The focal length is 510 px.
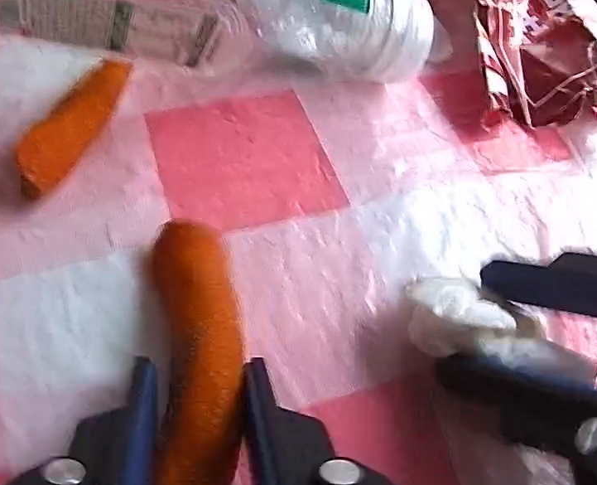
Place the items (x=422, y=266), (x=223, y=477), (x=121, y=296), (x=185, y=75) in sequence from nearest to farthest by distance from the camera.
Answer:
(x=223, y=477) → (x=121, y=296) → (x=422, y=266) → (x=185, y=75)

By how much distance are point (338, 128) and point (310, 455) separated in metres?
0.12

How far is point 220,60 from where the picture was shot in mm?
155

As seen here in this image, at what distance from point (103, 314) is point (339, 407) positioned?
68mm

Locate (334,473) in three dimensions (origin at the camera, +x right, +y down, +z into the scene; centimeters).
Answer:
(0.7, 3.9, 8.0)

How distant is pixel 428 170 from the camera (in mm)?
176

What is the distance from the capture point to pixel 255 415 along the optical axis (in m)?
0.10

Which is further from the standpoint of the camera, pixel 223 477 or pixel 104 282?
pixel 104 282

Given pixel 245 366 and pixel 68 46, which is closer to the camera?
pixel 245 366

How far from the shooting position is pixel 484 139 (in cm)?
19.0

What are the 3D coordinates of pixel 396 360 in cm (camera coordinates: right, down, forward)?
(2.8, 3.2, 13.9)

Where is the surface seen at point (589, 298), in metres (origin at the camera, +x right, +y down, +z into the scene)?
(0.083, 0.015, 0.126)

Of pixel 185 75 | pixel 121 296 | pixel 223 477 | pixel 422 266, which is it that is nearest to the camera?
pixel 223 477

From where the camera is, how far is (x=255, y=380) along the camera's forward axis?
0.11 meters

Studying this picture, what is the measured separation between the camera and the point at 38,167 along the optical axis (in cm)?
13.1

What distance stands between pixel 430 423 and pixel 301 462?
0.06m

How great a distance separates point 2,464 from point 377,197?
0.446 feet

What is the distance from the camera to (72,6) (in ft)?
0.41

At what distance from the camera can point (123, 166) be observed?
0.507 ft

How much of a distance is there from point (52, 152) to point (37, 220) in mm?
22

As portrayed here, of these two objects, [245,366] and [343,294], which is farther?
[343,294]

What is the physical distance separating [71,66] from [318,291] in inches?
4.93

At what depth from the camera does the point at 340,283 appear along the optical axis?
0.486 ft
